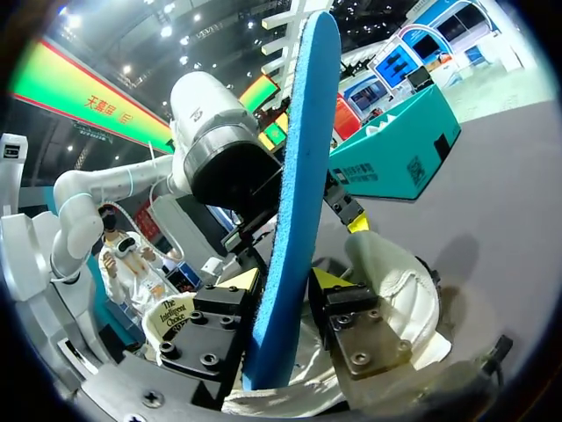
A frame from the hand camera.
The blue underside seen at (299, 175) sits 2.9 inches from the camera.
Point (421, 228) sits 8.5 inches from the camera.
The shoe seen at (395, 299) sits 3.1 inches from the camera.
